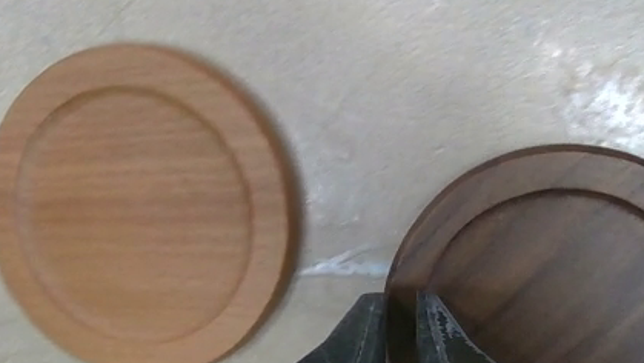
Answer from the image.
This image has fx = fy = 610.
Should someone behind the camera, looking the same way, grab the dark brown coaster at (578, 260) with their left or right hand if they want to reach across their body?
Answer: Left
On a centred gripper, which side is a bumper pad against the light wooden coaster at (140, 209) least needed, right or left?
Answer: Right
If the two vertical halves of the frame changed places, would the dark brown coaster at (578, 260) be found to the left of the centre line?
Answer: Yes
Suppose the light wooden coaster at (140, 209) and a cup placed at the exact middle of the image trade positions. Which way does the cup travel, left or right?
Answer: Left
